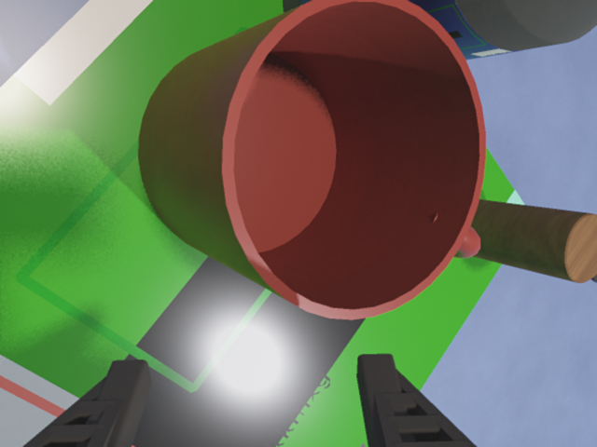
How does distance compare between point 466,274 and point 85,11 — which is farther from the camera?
point 466,274

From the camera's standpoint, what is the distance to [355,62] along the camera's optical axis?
18.8cm

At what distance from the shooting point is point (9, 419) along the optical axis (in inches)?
7.31

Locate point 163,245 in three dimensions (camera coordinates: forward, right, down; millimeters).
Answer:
(205, -54, 9)

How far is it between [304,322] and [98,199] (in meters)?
0.110

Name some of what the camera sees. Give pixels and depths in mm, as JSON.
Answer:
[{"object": "mug", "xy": [323, 155], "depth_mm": 231}, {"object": "cylinder", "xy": [538, 239], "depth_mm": 239}]

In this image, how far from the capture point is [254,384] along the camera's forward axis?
0.235 m

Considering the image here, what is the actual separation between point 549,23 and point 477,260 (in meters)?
0.183

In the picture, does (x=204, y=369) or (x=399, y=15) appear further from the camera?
(x=204, y=369)

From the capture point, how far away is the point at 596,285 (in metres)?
0.368

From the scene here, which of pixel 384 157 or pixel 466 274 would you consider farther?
pixel 466 274

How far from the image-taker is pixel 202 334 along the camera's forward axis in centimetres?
21.9

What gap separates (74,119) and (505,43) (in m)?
0.145

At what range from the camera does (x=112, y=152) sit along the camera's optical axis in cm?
19.0

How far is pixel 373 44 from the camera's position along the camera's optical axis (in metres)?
0.170

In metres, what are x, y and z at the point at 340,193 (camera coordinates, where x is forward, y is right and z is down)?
(0.228, 0.018, -0.013)

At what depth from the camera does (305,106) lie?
0.223 metres

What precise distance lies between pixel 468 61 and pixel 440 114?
0.120m
